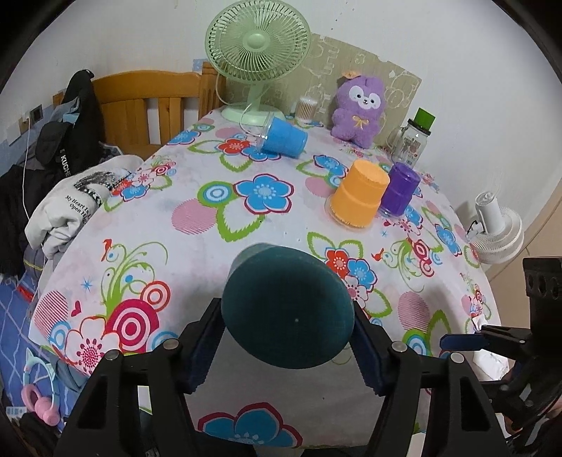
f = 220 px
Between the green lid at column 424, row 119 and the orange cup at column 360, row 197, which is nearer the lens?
The orange cup.

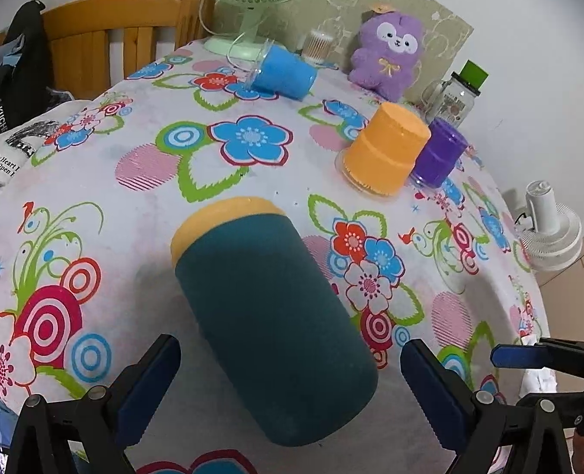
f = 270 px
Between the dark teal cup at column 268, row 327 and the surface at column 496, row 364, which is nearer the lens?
The dark teal cup at column 268, row 327.

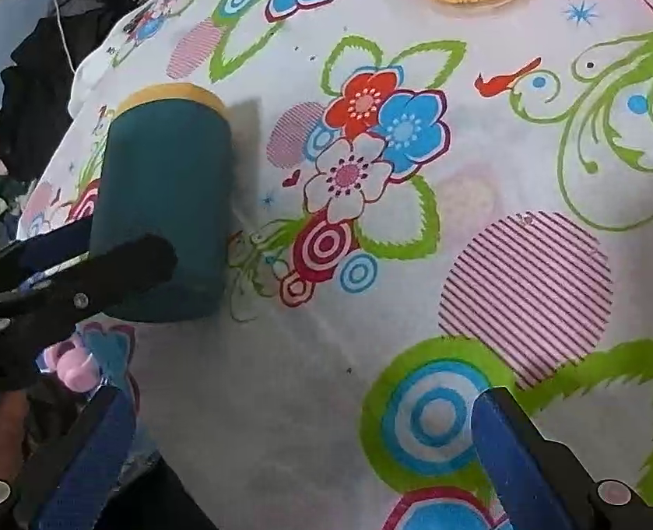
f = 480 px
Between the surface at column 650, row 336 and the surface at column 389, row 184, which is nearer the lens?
The surface at column 650, row 336.

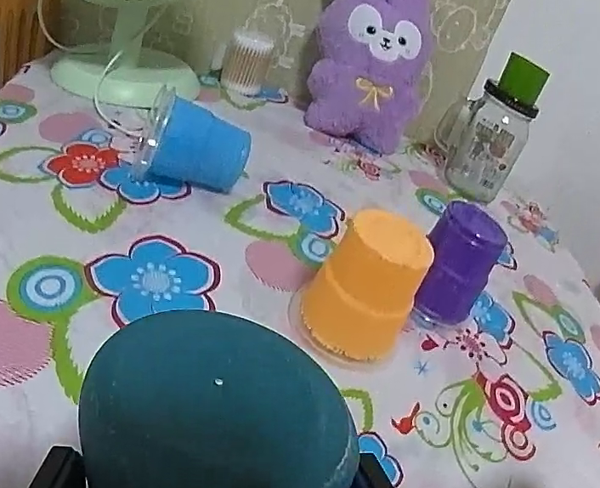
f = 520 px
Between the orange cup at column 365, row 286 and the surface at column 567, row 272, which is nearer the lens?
The orange cup at column 365, row 286.

